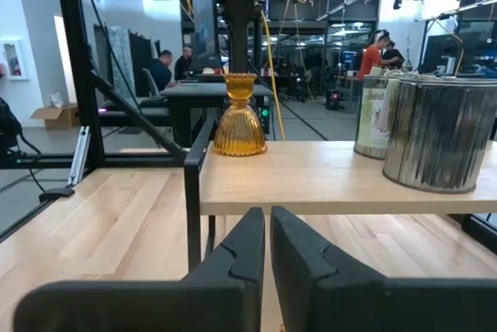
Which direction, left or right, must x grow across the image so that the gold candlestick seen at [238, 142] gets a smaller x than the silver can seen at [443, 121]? right
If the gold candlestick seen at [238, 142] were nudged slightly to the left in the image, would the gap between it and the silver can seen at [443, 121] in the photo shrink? no
